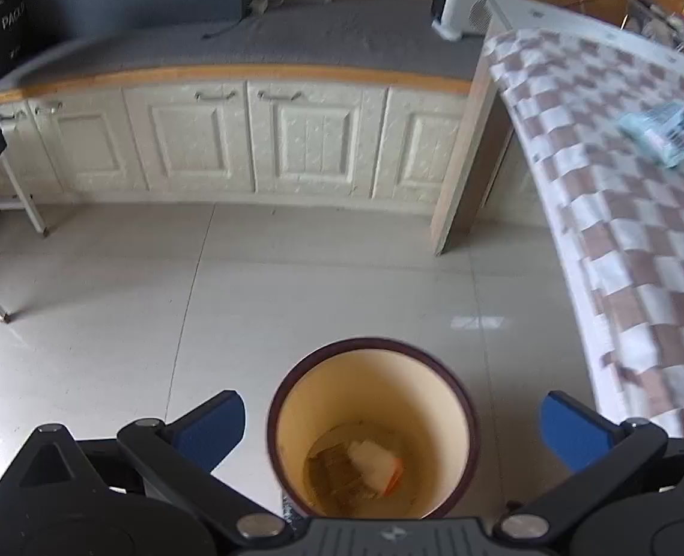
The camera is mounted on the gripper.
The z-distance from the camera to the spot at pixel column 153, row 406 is 97.6 cm.
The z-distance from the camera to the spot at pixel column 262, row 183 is 127.1 cm.
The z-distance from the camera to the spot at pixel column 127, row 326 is 109.6 cm.
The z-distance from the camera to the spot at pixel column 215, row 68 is 93.9 cm.
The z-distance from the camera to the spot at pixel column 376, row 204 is 133.0 cm.
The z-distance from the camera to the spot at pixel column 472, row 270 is 124.9 cm.
